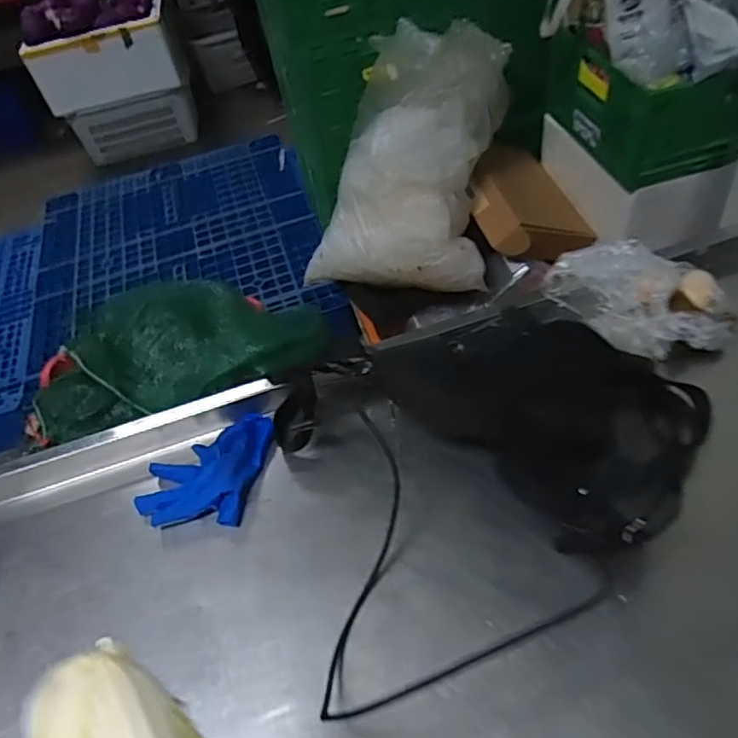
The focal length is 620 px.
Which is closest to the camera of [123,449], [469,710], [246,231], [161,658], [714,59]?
[469,710]

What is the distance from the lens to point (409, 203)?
124.4 centimetres

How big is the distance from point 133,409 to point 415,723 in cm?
96.3

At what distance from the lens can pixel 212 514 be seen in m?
0.652

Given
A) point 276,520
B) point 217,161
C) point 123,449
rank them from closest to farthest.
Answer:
1. point 276,520
2. point 123,449
3. point 217,161

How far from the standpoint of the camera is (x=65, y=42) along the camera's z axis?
228.6 centimetres

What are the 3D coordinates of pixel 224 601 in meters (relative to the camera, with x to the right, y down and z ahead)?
(-0.139, 0.225, 0.593)

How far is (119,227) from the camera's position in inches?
84.33

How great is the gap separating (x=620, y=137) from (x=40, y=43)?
2.132m

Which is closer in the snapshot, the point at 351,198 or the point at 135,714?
the point at 135,714

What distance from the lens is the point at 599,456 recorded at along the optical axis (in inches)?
24.11

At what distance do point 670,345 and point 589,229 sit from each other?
2.422ft

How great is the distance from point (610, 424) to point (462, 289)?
749mm

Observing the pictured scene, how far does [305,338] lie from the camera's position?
1263 millimetres

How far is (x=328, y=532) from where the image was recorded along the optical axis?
0.630 metres

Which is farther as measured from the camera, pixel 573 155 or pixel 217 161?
pixel 217 161

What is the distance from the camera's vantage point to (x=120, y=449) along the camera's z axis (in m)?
0.732

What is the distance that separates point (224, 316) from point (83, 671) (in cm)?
101.1

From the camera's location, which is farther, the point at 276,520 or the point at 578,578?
the point at 276,520

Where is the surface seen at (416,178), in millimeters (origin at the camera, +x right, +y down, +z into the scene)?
(95, -377, 1226)

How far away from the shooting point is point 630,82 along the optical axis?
3.488 feet

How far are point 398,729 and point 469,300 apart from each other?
0.985 m

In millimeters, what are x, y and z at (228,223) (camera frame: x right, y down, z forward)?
(-450, -467, 1985)
